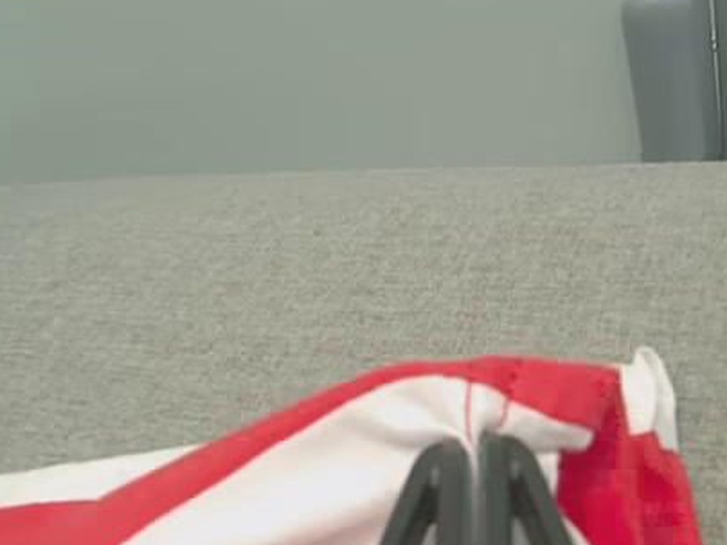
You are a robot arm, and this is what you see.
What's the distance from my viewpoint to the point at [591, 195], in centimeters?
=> Estimated at 22.7 cm.
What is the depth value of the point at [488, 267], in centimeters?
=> 21.5 cm or so.
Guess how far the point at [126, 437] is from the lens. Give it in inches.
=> Approximately 7.9 in.
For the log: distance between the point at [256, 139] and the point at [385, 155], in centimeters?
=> Straight line: 10.0 cm.
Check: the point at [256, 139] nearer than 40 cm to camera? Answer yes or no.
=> no
